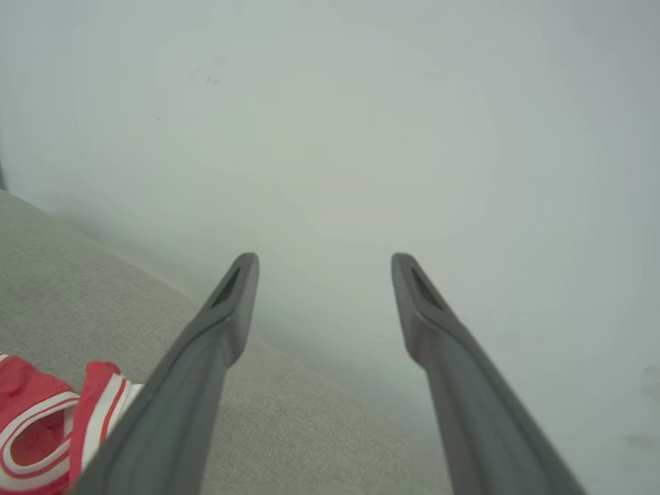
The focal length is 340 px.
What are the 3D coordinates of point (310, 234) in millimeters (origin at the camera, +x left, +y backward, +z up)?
(30, -514, 20)

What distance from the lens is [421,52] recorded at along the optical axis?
391 millimetres

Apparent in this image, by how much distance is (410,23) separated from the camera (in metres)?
0.386

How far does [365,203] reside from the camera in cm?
46.8

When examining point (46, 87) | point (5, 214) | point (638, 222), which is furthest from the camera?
point (46, 87)

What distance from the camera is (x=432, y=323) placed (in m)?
0.079

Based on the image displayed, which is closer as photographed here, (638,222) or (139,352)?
(139,352)

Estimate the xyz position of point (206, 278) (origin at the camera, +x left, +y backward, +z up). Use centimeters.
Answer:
(23.1, -62.1, -5.7)

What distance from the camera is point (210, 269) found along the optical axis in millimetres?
611

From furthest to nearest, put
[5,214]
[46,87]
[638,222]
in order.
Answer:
[46,87] > [5,214] > [638,222]

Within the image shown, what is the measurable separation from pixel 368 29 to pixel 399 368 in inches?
18.75

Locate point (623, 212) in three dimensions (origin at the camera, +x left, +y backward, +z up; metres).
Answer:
(-0.321, -0.364, 0.038)

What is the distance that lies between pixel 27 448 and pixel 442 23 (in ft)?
1.735

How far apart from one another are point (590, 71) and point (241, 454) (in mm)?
495

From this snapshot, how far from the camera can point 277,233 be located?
535 mm

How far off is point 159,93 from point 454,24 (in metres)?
0.459

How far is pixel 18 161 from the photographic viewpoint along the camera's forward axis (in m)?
0.761

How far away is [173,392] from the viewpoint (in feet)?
0.206

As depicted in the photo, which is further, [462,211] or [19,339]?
[462,211]

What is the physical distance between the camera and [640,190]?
353mm

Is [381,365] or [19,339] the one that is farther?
[381,365]

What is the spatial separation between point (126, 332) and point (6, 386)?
0.389ft

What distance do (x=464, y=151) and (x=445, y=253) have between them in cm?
13.1
